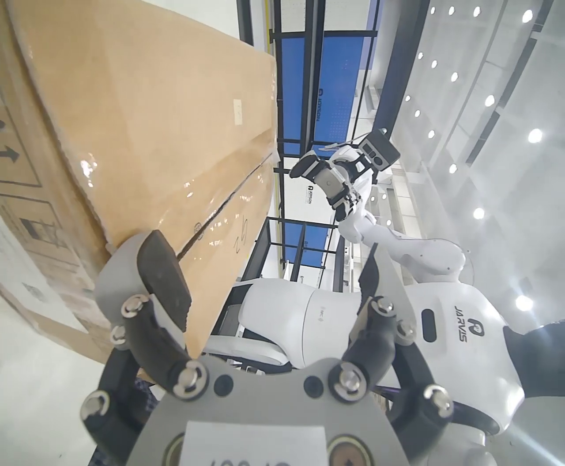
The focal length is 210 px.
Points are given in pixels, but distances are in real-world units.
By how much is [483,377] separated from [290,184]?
10.661 ft

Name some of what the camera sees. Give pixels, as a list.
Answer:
- box [133,132]

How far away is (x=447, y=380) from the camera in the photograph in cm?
34.3

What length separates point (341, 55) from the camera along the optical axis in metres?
2.13

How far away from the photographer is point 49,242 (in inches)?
3.38

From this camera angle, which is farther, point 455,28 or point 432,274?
point 455,28

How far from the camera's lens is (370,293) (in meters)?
0.10

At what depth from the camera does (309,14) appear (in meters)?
0.60

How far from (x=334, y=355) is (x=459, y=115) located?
6.52m

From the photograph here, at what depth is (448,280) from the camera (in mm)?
532

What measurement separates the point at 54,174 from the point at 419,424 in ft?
0.44

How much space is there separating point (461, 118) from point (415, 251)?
20.344ft

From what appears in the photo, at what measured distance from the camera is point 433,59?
4934mm

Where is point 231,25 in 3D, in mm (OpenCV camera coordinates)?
(-85, -469, 443)

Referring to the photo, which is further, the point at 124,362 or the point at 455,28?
the point at 455,28

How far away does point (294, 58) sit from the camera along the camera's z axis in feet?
7.28

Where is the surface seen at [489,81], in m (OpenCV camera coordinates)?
(4.434, -3.131, 3.762)

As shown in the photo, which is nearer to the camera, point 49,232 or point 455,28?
point 49,232
